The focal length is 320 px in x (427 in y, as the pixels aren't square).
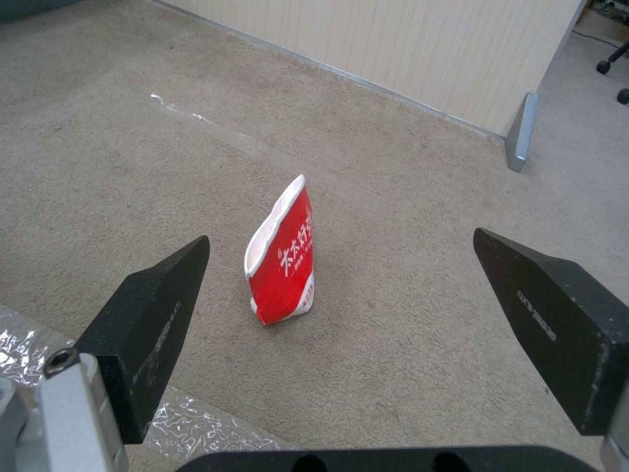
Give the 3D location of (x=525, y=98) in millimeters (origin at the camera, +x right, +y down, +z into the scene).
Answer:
(547, -270, 829)

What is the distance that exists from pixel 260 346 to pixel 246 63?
642mm

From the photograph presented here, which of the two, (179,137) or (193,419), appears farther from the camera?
(179,137)

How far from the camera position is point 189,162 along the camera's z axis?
0.545 m

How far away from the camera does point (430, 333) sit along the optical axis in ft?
1.431

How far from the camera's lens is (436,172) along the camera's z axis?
701 mm

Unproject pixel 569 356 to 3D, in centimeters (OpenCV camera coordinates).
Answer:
(6.7, 2.4, 8.4)

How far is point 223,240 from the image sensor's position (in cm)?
45.8

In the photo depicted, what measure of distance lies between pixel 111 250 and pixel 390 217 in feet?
1.404

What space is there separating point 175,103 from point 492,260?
668mm

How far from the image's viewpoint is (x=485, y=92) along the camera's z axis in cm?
84.8

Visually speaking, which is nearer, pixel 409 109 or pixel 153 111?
pixel 153 111

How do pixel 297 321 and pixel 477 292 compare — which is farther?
pixel 477 292

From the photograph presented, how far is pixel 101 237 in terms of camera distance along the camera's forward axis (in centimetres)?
41.6

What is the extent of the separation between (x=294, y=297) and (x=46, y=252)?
1.004 feet

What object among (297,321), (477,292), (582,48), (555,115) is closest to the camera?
(297,321)

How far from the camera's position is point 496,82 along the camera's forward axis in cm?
83.0

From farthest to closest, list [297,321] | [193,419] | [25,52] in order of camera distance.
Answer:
[25,52]
[297,321]
[193,419]

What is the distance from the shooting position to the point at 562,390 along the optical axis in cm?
8.7

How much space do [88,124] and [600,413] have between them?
0.689 m

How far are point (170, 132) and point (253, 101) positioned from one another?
0.661ft

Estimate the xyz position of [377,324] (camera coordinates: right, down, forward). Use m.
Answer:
(0.082, 0.088, 0.426)

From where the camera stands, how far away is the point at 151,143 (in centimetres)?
55.6
